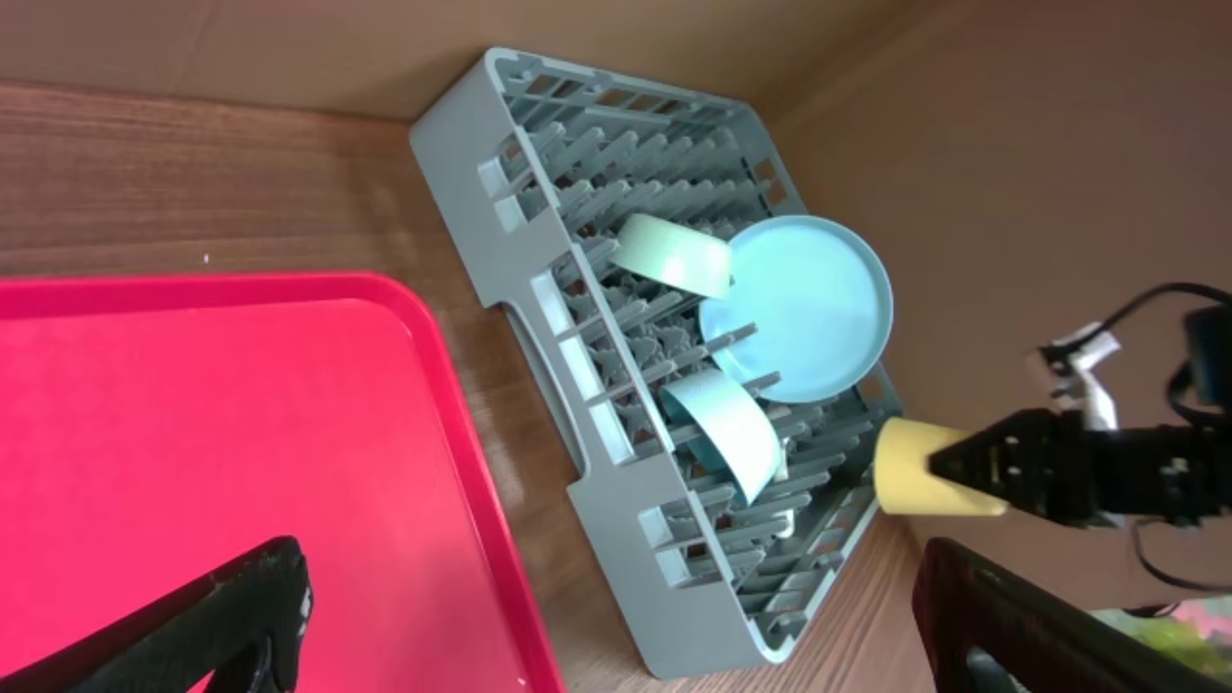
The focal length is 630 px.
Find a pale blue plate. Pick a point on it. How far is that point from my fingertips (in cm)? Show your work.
Where the fingertips would meet: pixel (610, 569), depth ≈ 9.5 cm
Pale blue plate: pixel (811, 289), depth ≈ 61.9 cm
Ahead = object depth − fingertip depth = 61.9 − 9.5 = 52.4 cm
Right of the fingertips ≈ 19.4 cm
Down from the fingertips ≈ -9.2 cm
Straight-line distance = √(ahead² + right² + down²) = √(52.4² + 19.4² + (-9.2)²) = 56.6 cm
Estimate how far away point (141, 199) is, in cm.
34.3
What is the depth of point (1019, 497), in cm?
41.3
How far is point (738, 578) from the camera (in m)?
0.495
